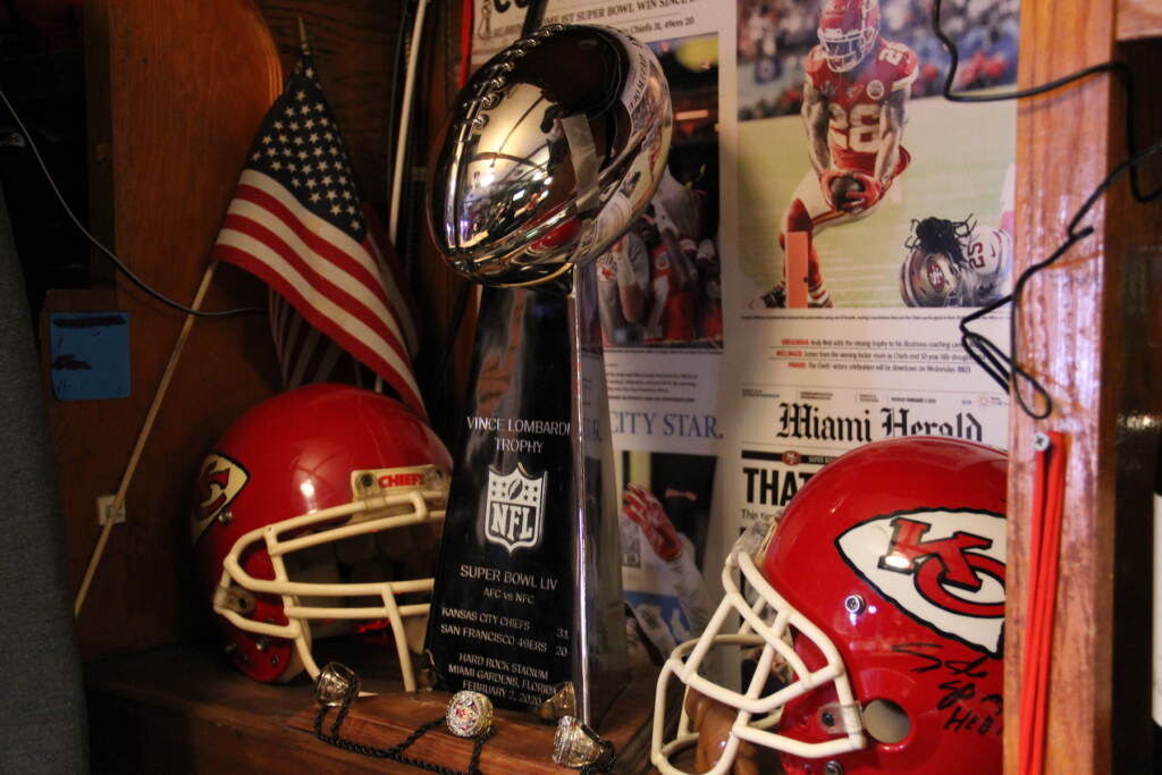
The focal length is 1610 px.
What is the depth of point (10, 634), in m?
1.289
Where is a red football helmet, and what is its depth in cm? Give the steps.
Location: (319, 527)
Opposite edges: (258, 677), (372, 394)
Span in the image = sqrt((372 - 258)**2 + (677 - 394)**2) = 305 px
Actual span ~ 29.6 cm
Distance = focal length * actual span / span in the image = 1610 * 29.6 / 305 = 156.2 cm
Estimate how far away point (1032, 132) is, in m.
1.047
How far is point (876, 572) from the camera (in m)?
1.249
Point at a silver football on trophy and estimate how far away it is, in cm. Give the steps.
Location: (548, 154)
Opposite edges: (457, 271), (637, 41)
Span in the image = sqrt((637 - 457)**2 + (271 - 41)**2) = 292 px
Actual span ~ 23.7 cm
Distance = focal length * actual span / span in the image = 1610 * 23.7 / 292 = 130.7 cm
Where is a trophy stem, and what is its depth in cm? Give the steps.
Location: (532, 514)
Opposite edges: (529, 709), (539, 294)
Span in the image = sqrt((539 - 529)**2 + (709 - 294)**2) = 415 px
Actual span ~ 37.1 cm
Distance = focal length * actual span / span in the image = 1610 * 37.1 / 415 = 143.9 cm
